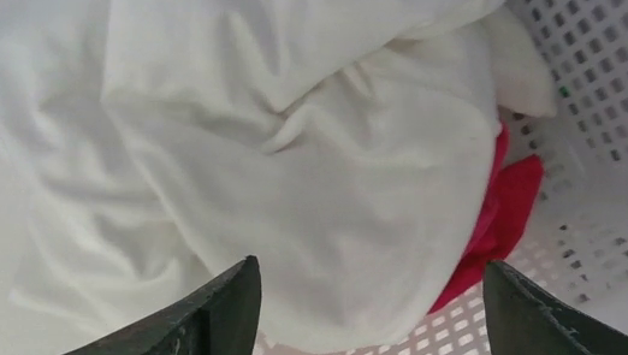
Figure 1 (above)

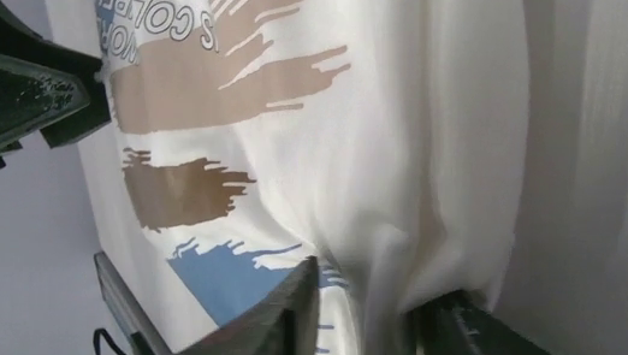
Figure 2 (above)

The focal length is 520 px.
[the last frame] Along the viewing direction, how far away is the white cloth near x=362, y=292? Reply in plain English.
Estimated at 5.2 inches.
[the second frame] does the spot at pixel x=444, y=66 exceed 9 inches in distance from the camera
nope
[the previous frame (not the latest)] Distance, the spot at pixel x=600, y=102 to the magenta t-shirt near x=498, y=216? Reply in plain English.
About 3.0 inches apart.
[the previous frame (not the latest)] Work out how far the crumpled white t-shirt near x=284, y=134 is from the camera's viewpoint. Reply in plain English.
I'd say 8.3 inches.
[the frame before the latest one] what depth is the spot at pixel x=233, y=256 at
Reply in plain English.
Its depth is about 7.8 inches.
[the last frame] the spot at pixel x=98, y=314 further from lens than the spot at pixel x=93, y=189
yep
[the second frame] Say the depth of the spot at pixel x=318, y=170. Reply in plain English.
Roughly 5.6 inches.
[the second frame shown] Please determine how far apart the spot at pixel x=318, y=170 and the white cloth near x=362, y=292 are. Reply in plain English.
They're about 1.4 inches apart.
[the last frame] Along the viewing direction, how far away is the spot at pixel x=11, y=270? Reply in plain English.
The camera is 29.5 inches from the spot at pixel x=11, y=270.
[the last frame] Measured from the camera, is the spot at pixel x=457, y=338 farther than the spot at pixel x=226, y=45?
nope
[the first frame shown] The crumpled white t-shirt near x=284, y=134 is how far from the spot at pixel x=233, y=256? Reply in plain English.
Looks like 2.0 inches.
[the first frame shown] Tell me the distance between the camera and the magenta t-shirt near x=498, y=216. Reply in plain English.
Estimated at 10.5 inches.
